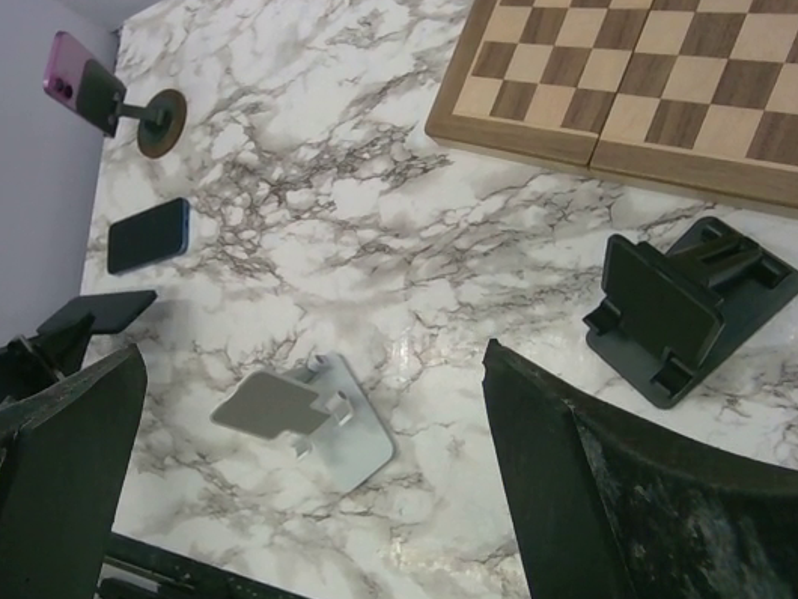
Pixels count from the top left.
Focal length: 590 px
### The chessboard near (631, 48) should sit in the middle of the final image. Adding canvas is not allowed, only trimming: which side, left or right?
left

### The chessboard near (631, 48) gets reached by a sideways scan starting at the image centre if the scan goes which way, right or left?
right

